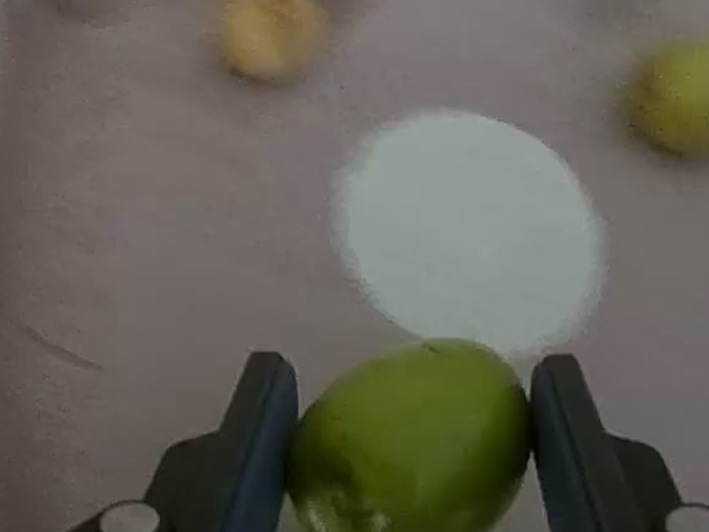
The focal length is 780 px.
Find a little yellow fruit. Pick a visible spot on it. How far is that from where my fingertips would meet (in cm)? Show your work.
Where the fingertips would meet: at (419, 386), depth: about 13.1 cm
Little yellow fruit: at (698, 99), depth: about 20.8 cm
Ahead = object depth - fingertip depth = 20.8 - 13.1 = 7.7 cm
Right of the fingertips: about 7.8 cm
Down from the fingertips: about -5.8 cm
Distance = sqrt(ahead^2 + right^2 + down^2) = sqrt(7.7^2 + 7.8^2 + (-5.8)^2) = 12.4 cm
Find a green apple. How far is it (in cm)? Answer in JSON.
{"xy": [409, 460], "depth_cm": 10.3}
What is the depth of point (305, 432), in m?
0.110
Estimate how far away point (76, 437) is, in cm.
14.0
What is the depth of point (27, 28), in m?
0.172
